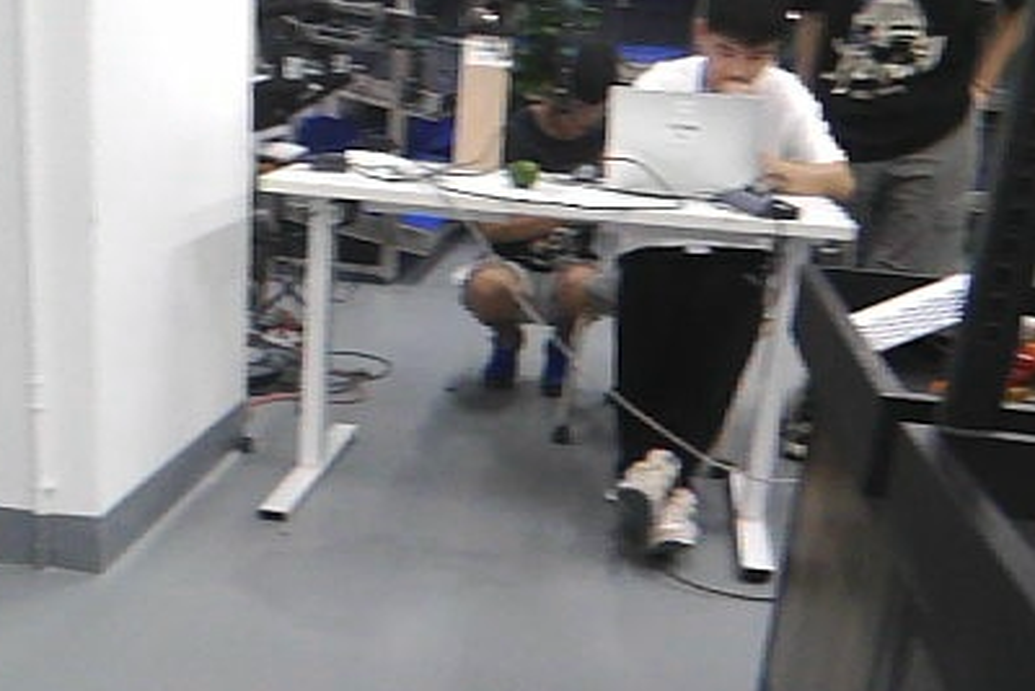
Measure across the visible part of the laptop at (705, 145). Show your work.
Actual span ≈ 31.3 cm
Edge pixels: (609, 138), (758, 149)
Apparent span = sqrt((758 - 609)^2 + (149 - 138)^2) = 149 px
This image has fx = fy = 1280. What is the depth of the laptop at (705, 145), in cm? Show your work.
Distance from the camera = focal length * actual span / apparent span = 1280 * 31.3 / 149 = 268.9 cm
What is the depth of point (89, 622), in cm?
232.5
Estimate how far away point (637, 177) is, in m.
2.77
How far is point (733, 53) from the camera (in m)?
2.78
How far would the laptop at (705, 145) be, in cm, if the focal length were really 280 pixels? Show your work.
Distance from the camera = focal length * actual span / apparent span = 280 * 31.3 / 149 = 58.8 cm
